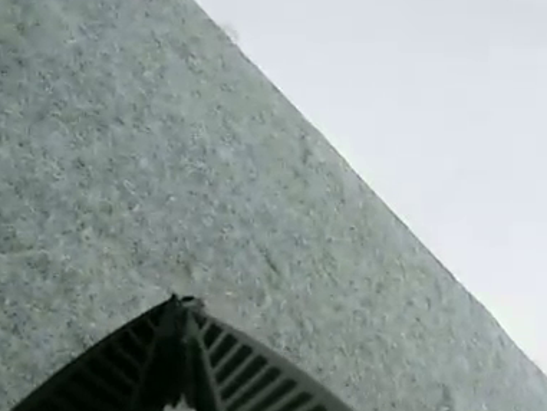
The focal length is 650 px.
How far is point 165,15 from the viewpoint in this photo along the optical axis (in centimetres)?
37.3

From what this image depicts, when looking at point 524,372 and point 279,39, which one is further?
point 524,372

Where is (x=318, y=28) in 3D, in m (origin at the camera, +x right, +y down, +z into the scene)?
(0.028, -0.114, 0.426)

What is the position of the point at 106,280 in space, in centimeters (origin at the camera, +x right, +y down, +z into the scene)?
(-6.2, 2.8, 23.7)

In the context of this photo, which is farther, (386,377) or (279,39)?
(279,39)

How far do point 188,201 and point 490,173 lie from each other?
265mm

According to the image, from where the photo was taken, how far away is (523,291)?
21.36 inches

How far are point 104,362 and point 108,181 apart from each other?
164mm

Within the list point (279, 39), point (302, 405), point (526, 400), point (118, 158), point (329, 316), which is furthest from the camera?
point (526, 400)

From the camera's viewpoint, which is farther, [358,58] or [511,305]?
[511,305]

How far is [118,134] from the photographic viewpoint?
285 millimetres

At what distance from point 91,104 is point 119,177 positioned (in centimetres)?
3.7

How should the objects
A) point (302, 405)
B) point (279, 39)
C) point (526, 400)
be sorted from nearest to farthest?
point (302, 405) < point (279, 39) < point (526, 400)

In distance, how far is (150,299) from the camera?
0.251 m

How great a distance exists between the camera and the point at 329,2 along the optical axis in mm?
417

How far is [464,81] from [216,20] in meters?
0.168

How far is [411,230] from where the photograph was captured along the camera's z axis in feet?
1.678

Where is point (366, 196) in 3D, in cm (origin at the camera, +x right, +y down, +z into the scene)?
(6.7, -0.7, 47.6)

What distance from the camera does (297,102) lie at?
0.453 meters

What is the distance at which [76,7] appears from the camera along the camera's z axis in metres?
0.307

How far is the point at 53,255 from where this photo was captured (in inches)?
8.78

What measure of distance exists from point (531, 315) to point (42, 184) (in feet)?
1.481

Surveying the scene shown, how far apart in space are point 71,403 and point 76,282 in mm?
133
